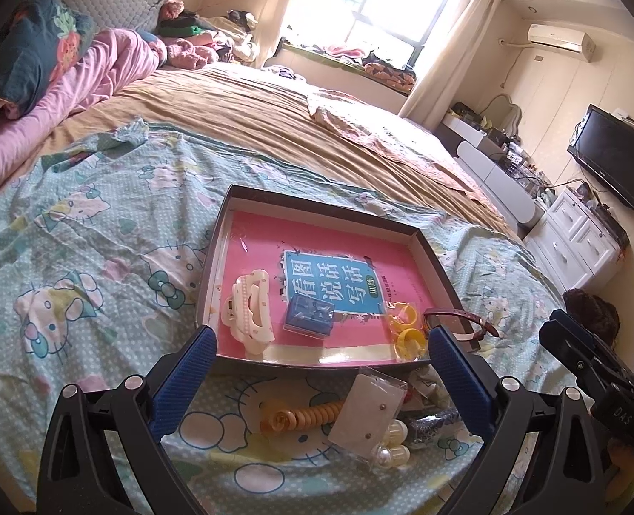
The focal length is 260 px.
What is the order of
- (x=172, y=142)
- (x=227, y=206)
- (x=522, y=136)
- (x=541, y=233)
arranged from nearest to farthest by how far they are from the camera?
(x=227, y=206)
(x=172, y=142)
(x=541, y=233)
(x=522, y=136)

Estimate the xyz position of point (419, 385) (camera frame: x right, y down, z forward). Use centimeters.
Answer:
(9.7, 12.1, 21.4)

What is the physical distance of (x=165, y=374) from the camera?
0.231 feet

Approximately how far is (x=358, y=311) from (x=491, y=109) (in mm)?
3114

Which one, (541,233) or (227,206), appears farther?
(541,233)

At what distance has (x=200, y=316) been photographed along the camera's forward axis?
0.188m

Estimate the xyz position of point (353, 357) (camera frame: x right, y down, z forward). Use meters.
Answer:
(0.036, 0.098, 0.242)

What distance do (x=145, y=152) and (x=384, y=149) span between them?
677 mm

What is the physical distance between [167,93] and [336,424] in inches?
36.88

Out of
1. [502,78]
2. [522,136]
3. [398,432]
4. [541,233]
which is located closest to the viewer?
[398,432]

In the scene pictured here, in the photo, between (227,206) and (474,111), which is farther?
(474,111)

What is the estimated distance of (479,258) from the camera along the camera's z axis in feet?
1.618

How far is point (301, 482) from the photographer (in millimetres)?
139

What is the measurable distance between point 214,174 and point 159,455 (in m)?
0.405

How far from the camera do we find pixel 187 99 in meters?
0.610

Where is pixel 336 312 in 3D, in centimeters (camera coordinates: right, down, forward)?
(2.1, 5.9, 27.4)

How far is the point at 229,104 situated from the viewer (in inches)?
26.06

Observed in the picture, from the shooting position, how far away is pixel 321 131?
71.6cm

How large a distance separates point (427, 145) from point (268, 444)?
1.426m

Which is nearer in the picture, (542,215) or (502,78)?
(542,215)

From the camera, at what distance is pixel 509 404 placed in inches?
2.04

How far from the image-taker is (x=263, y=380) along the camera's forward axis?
0.648 ft

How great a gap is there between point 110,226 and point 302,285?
24.7 centimetres
